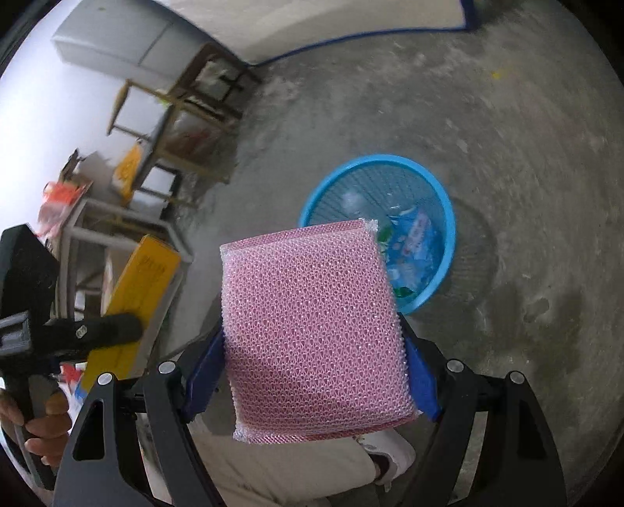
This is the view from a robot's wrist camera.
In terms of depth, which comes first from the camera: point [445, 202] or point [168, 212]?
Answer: point [445, 202]
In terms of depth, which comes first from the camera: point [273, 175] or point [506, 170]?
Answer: point [506, 170]
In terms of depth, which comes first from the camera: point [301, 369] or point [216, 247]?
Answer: point [301, 369]
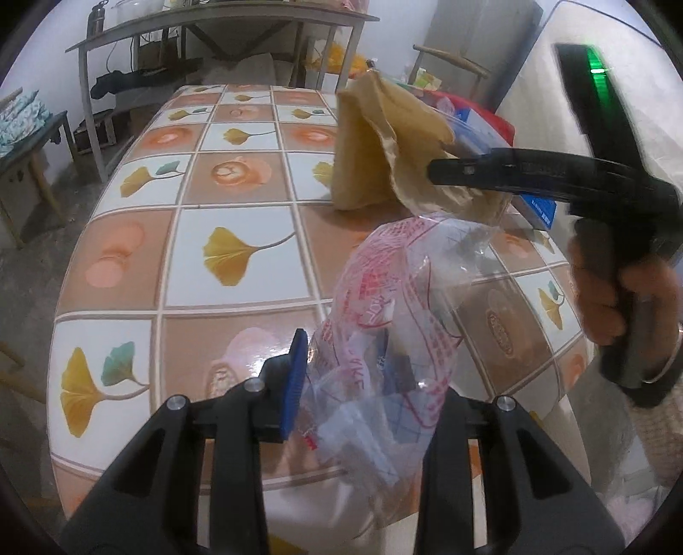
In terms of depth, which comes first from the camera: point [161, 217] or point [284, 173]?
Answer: point [161, 217]
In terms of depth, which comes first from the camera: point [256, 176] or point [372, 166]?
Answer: point [372, 166]
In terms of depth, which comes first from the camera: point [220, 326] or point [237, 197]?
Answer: point [220, 326]
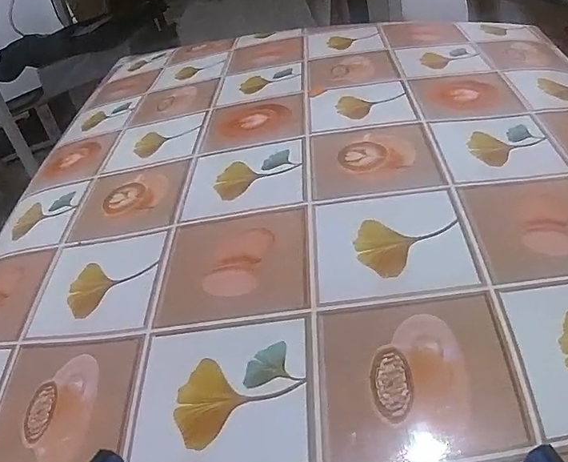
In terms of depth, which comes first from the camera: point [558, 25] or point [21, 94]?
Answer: point [558, 25]
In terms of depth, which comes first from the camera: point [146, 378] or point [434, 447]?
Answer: point [434, 447]
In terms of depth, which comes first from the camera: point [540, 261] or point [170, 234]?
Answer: point [540, 261]
